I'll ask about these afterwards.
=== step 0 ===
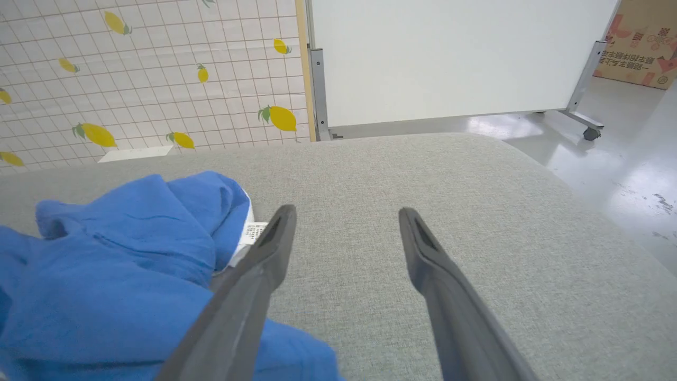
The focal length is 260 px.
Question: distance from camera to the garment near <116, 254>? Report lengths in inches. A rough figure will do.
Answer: 6

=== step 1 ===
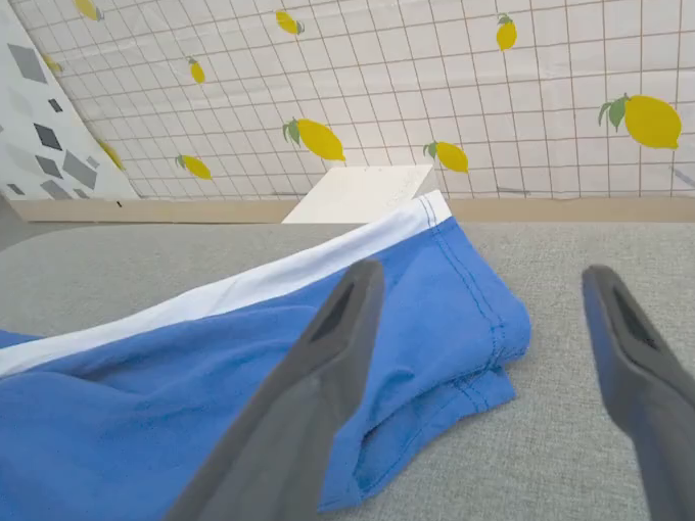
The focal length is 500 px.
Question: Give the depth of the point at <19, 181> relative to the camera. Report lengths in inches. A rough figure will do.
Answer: 60

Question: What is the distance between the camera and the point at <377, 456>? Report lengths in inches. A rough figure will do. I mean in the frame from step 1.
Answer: 8

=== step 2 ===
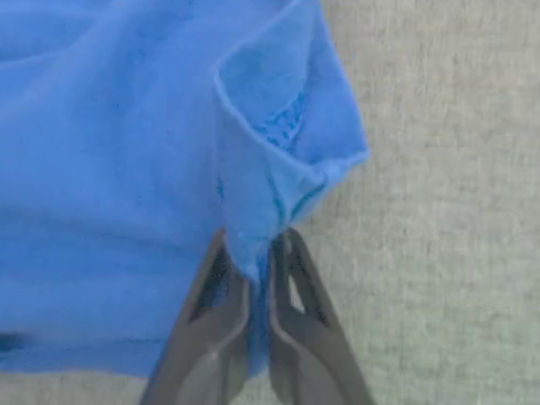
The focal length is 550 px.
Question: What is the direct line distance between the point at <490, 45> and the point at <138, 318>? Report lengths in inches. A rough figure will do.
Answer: 4

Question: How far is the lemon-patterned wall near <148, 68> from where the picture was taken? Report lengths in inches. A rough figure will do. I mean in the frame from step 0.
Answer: 28

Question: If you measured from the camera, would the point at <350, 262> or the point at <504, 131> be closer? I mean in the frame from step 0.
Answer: point at <350, 262>

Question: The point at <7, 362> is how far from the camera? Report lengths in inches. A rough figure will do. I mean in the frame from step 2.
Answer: 5

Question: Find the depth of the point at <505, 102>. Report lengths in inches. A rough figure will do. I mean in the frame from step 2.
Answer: 5

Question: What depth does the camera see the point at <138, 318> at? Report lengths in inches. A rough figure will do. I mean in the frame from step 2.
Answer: 5

